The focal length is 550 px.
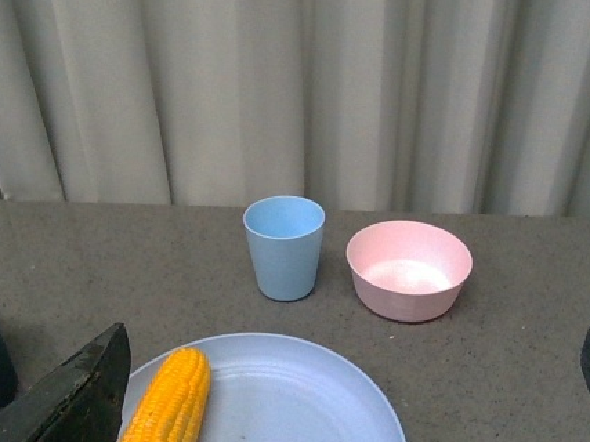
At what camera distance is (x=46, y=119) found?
0.678 m

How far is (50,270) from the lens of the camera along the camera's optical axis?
1.956 feet

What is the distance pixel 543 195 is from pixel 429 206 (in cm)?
13.9

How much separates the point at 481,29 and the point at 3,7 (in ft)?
1.681

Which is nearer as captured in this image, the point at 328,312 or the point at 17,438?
the point at 17,438

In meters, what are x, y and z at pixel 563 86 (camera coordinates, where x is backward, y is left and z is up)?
(-0.599, -0.296, 0.149)

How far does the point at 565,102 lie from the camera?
60.7 cm

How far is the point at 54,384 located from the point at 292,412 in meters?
0.362

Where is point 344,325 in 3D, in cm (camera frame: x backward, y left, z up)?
(-51.2, -4.6, -9.7)

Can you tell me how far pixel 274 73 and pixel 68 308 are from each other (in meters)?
0.325

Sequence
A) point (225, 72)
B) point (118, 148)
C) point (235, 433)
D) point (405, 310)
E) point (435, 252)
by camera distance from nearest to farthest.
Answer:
point (235, 433), point (405, 310), point (435, 252), point (225, 72), point (118, 148)

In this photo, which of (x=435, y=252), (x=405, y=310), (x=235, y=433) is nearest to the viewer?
(x=235, y=433)

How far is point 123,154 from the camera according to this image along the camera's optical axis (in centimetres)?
67.2

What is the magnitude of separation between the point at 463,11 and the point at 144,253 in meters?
0.436

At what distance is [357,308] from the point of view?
53.1cm

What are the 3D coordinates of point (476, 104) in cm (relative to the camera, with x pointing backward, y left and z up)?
(-61.7, -20.5, 13.2)

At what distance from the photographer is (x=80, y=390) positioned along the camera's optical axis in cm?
8.1

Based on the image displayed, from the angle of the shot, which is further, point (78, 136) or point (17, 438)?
point (78, 136)

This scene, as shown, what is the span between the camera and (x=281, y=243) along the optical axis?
0.492m

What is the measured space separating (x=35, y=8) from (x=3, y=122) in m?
0.139

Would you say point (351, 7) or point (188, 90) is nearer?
point (351, 7)

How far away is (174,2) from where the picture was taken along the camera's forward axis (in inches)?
22.91

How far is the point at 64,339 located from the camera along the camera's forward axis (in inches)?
19.86
